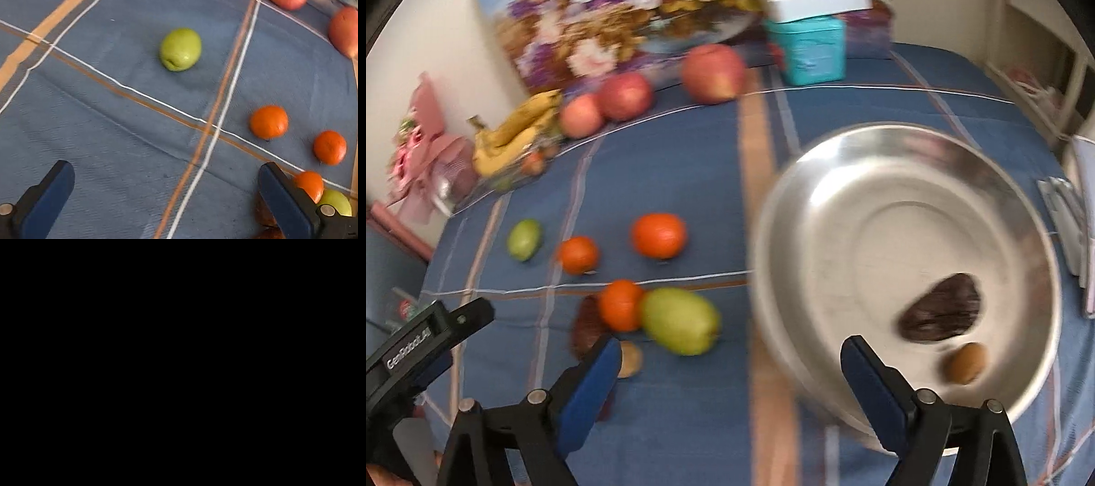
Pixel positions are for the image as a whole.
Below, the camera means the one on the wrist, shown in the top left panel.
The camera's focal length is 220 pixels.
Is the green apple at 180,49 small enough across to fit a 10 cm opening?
yes
